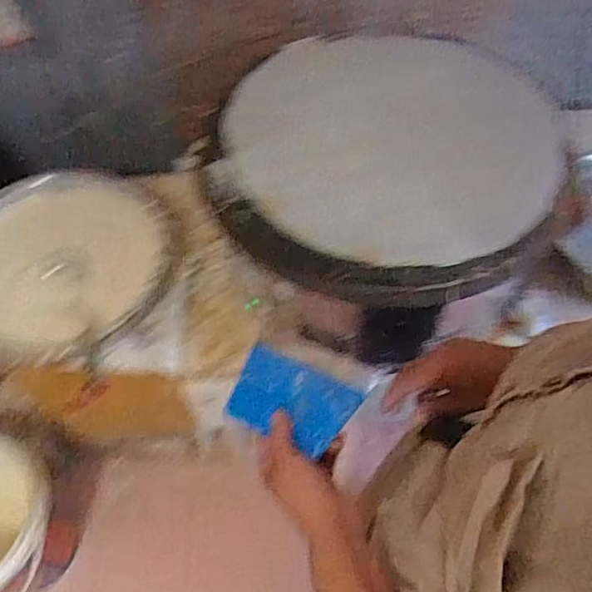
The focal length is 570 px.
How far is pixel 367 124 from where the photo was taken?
0.867 metres

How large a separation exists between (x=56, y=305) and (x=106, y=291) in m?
0.086

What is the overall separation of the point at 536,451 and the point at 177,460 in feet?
4.077

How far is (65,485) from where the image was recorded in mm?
1361

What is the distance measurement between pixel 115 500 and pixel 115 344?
1.917ft

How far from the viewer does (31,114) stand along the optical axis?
49.45 inches

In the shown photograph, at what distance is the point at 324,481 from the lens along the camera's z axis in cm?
49.1

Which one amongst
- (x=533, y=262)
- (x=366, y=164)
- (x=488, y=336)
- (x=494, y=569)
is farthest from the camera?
(x=488, y=336)

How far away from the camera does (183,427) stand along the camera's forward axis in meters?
1.415

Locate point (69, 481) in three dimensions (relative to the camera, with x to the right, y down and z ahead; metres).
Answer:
(-0.548, 0.449, 1.372)

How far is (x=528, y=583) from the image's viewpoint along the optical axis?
241 millimetres

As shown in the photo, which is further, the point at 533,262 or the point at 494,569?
the point at 533,262

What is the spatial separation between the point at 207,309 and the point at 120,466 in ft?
2.019

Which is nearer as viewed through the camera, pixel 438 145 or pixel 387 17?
pixel 438 145

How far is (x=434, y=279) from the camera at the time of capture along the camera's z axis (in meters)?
0.710

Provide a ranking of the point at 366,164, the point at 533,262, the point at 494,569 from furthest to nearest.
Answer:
the point at 366,164 > the point at 533,262 > the point at 494,569

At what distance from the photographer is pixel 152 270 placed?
95.7cm

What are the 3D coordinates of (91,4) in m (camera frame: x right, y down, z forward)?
(-0.361, -0.515, 1.004)

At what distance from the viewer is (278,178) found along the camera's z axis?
82.5cm

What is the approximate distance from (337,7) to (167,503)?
45.44 inches

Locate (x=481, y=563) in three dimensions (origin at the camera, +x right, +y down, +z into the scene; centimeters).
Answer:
(8.6, 12.5, 26.5)

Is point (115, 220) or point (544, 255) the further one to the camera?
point (115, 220)

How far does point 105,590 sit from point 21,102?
1114 mm
